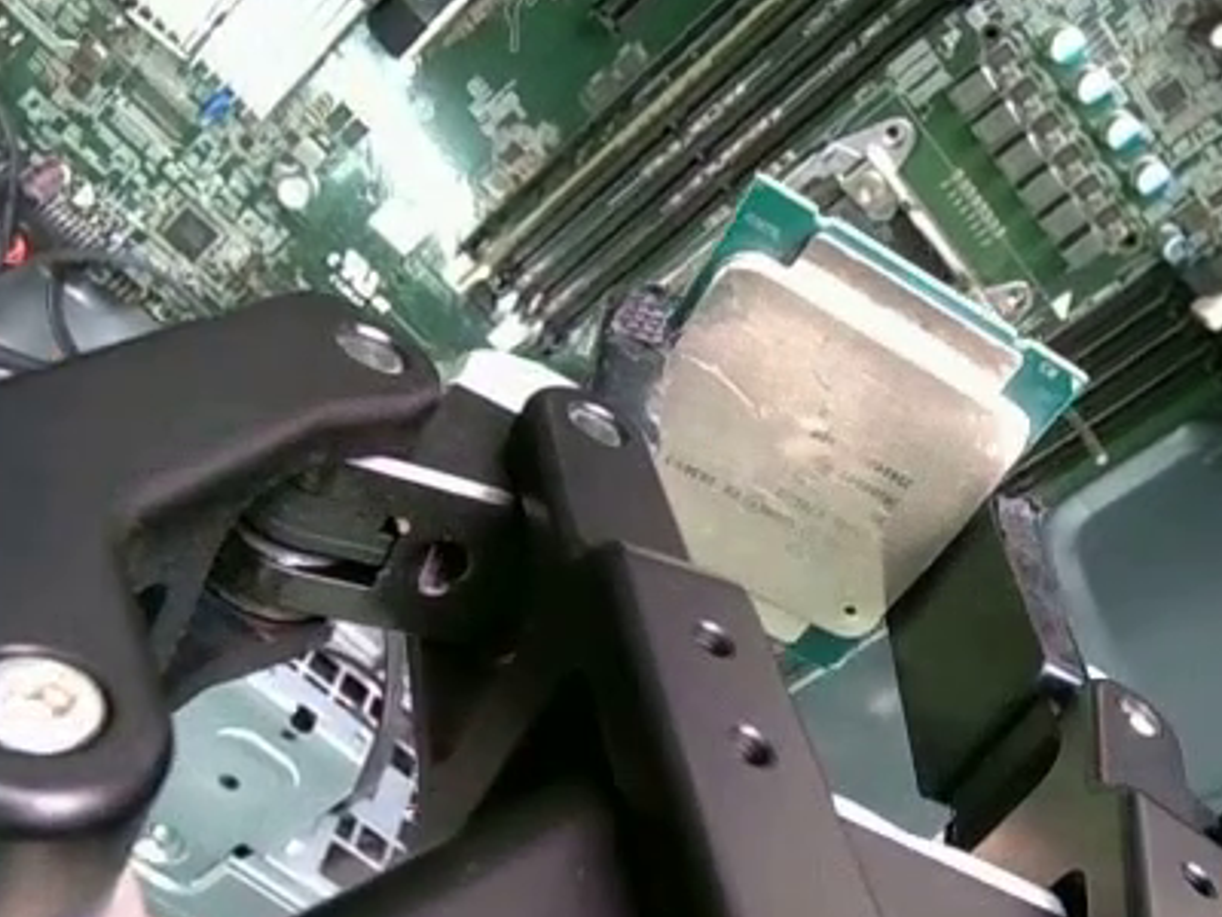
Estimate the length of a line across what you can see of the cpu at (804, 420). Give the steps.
Actual size ≈ 4.3 cm
Edges: (675, 332), (961, 526)
Size in pixels = √((961 - 675)² + (526 - 332)²) = 346 px
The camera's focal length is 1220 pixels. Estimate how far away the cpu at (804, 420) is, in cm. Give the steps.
Depth = focal length × actual size / size in pixels = 1220 × 4.3 / 346 = 15.2 cm
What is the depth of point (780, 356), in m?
0.138
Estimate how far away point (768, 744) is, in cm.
8.2
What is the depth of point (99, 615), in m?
0.067
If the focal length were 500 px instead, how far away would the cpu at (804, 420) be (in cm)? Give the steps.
Depth = focal length × actual size / size in pixels = 500 × 4.3 / 346 = 6.2 cm
